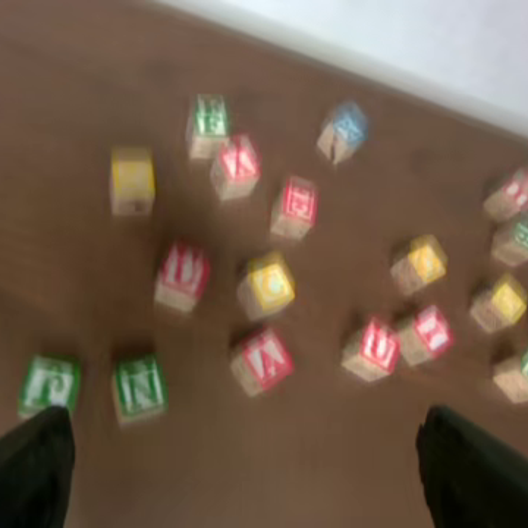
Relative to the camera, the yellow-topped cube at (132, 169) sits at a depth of 36.1 cm.
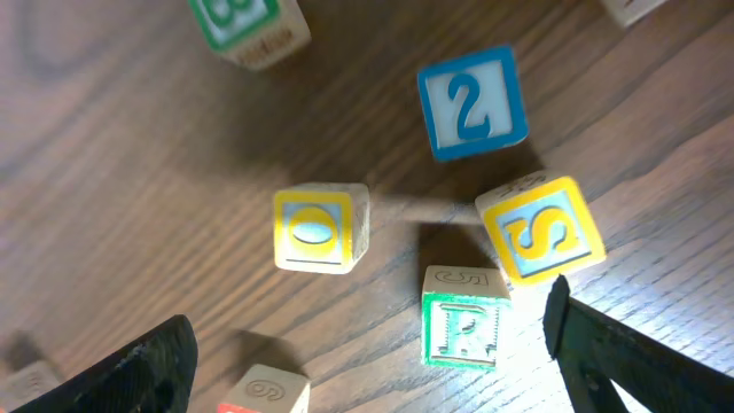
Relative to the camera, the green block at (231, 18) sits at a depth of 13.0 cm.
